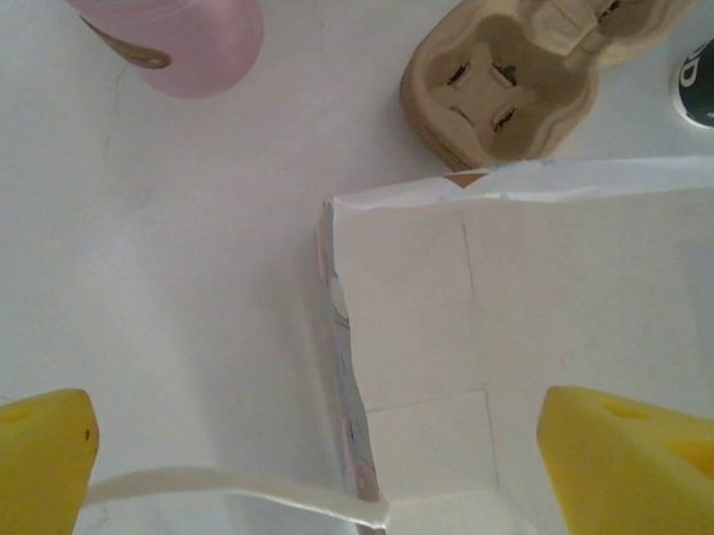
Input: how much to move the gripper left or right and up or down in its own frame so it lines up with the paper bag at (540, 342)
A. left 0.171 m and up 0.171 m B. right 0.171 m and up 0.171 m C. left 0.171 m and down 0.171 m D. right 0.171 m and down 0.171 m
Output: D. right 0.171 m and down 0.171 m
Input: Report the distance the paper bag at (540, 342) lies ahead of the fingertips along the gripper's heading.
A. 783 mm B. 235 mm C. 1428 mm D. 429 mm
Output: B. 235 mm
